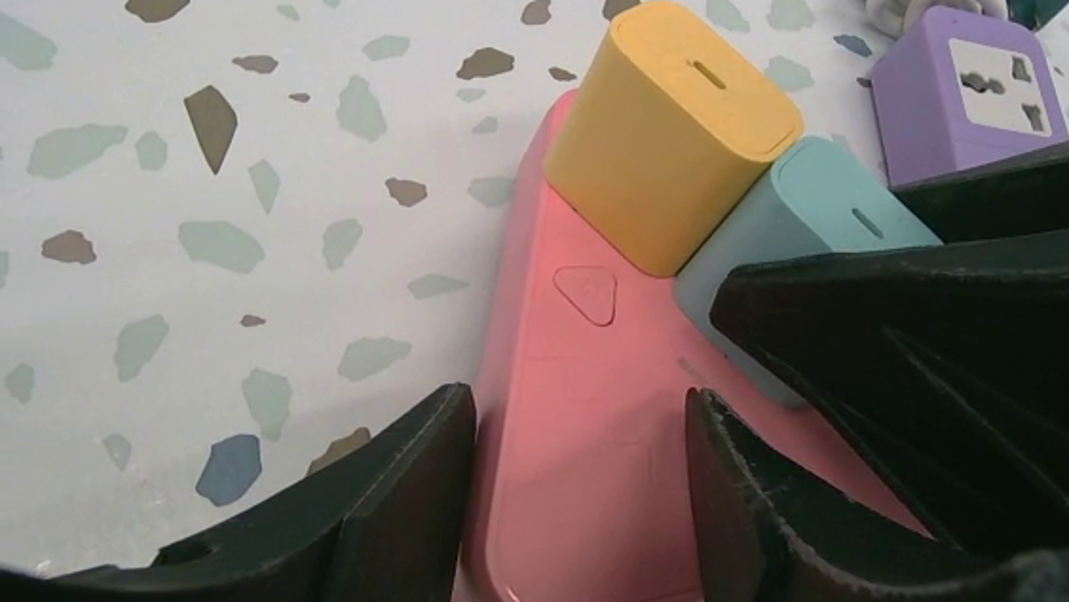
1. Quick one: the yellow plug narrower than 3 cm? Write 1 for yes and 0 for no.
0
2. Is the pink power strip down or up from the yellow plug as it appears in the image?
down
3. The purple socket block at (963, 90) is the destination. Which way should the pink power strip be pushed: left or right?
right
4. Would you say the pink power strip is closer to the viewer than the purple socket block at (963, 90), or farther from the viewer?
closer
5. Horizontal position check: is the purple socket block at (963, 90) right or left of the yellow plug in the image?
right
6. For moving the purple socket block at (963, 90) to the pink power strip, state the direction in the image: up or down.
down
